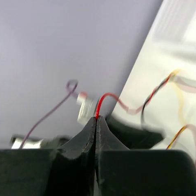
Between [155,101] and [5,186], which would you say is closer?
[5,186]

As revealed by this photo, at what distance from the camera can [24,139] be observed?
1.819ft

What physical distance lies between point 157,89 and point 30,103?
21.94 inches

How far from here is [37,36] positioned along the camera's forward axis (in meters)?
0.647

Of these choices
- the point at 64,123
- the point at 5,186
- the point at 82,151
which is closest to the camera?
the point at 5,186

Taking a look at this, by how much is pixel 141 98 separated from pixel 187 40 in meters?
0.259

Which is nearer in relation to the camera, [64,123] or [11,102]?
[11,102]

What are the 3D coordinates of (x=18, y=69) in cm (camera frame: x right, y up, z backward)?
(-32.9, 11.9, -67.7)

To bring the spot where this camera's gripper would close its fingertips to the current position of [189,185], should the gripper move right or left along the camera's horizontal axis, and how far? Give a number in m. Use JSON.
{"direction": "right", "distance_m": 0.017}

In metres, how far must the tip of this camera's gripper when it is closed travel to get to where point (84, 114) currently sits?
0.158

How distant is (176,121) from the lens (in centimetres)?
47.2

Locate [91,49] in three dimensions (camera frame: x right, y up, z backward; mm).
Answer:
(-30, 216, -724)

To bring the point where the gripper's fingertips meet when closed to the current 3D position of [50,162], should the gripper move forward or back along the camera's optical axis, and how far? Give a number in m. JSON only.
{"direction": "back", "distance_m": 0.116}

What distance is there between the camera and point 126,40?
749 mm

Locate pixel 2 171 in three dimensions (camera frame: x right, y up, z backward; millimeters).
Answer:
(-19, -14, -32)

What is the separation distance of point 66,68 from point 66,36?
0.135m

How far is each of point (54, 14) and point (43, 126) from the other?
517 mm

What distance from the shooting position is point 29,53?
0.665 meters

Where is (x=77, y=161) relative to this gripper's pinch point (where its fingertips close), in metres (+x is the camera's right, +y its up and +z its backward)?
(-0.005, 0.003, 0.106)

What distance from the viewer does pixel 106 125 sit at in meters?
0.118

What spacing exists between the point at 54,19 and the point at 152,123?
1.780 feet

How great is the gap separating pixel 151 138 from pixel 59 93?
1.788 feet

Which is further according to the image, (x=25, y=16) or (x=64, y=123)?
(x=64, y=123)

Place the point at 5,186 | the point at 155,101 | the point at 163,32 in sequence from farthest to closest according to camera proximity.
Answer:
the point at 155,101, the point at 163,32, the point at 5,186

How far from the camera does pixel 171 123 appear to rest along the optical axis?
0.487 metres

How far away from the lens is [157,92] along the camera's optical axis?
0.571m

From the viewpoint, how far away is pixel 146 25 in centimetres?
74.3
